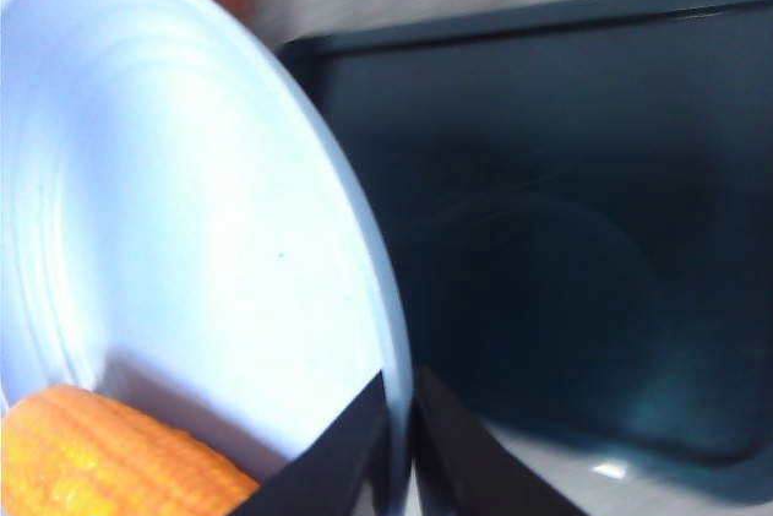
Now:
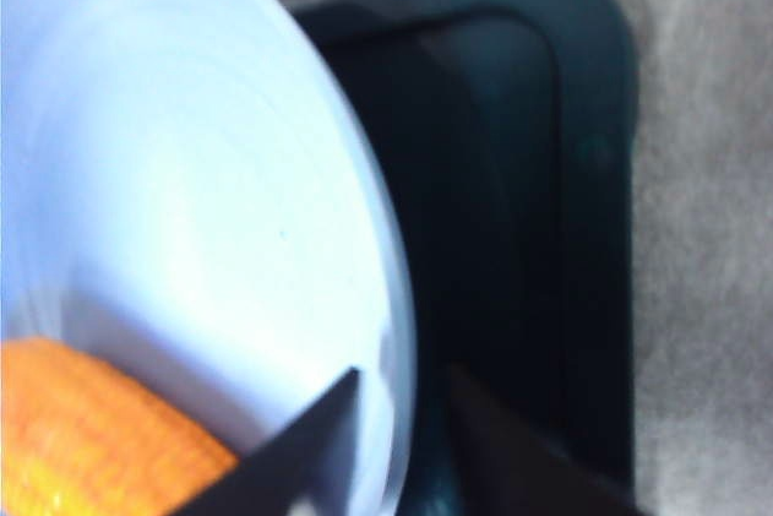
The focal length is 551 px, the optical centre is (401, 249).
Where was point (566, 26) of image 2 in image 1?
out of view
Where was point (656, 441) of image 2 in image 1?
out of view
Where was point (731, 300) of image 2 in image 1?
out of view
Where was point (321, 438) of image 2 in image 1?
on the gripper
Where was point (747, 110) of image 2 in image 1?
out of view
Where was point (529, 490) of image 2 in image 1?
on the gripper
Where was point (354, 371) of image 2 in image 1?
on the gripper
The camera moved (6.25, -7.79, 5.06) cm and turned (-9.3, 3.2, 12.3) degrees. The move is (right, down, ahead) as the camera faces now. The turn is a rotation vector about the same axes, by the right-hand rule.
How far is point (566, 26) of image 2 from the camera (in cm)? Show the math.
Match in image 1: out of view, so can't triangulate
Depth by eye ~ 10.6 cm
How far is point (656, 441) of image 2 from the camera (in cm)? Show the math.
Match in image 1: out of view, so can't triangulate
Depth by eye ~ 10.8 cm
